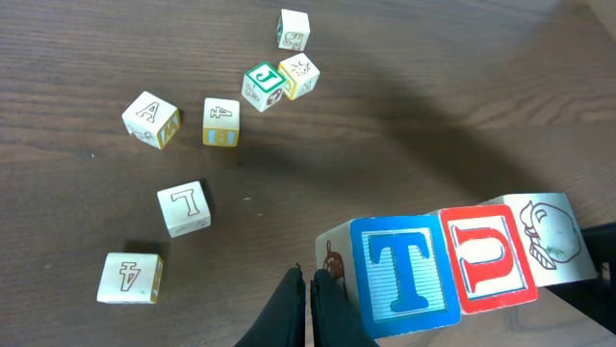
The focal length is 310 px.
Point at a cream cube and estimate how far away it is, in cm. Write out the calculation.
Location: (299, 74)
Endpoints: (289, 58), (307, 93)
Size in pixels = sqrt((307 - 289)**2 + (93 - 58)**2) = 39 px
True size ~ 3.9 cm
Depth = focal length * true size / size in pixels = 310 * 3.9 / 39 = 31.0 cm
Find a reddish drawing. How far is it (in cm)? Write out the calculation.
Location: (549, 239)
Endpoints: (543, 203), (560, 262)
Size in pixels = sqrt((560 - 543)**2 + (262 - 203)**2) = 61 px
True size ~ 2.0 cm
Depth = focal length * true size / size in pixels = 310 * 2.0 / 61 = 10.2 cm
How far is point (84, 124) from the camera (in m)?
0.255
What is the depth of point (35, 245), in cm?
21.2
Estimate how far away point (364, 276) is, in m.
0.078
